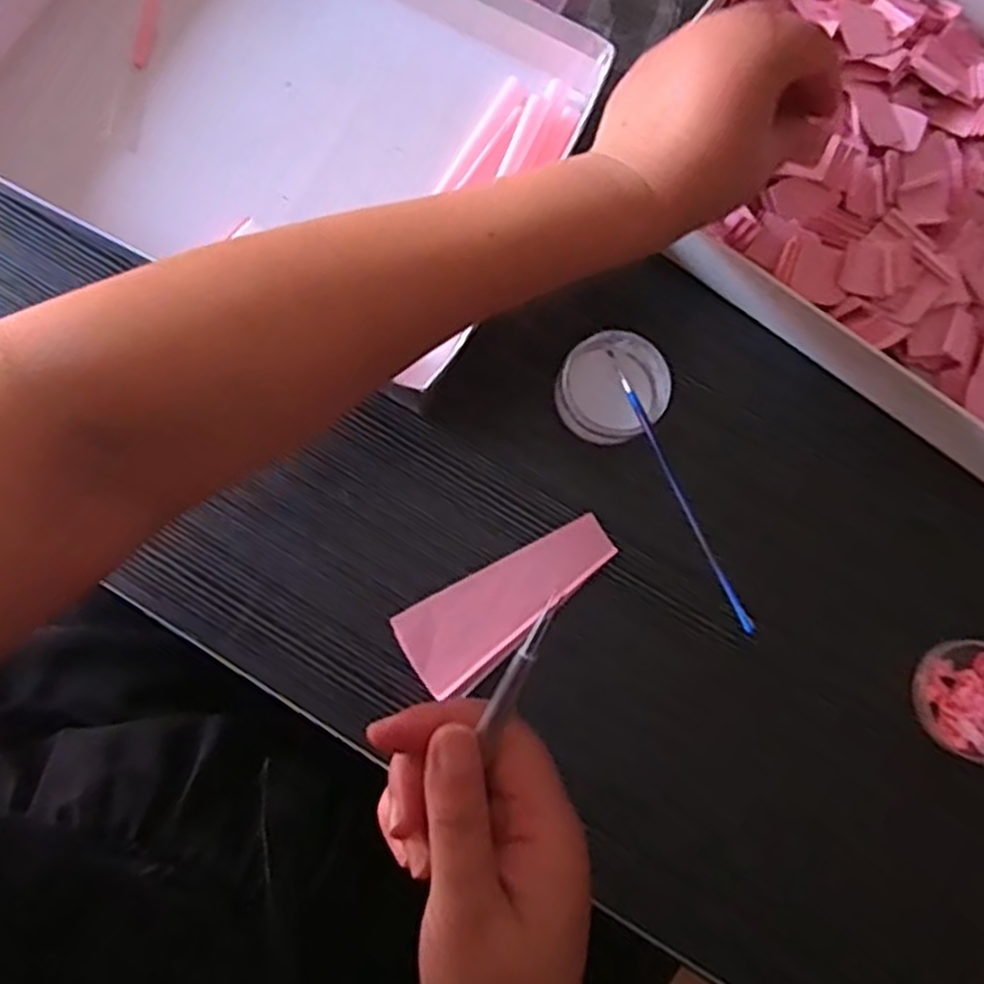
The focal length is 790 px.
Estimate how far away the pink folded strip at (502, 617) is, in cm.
36.8
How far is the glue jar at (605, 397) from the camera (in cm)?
38.1
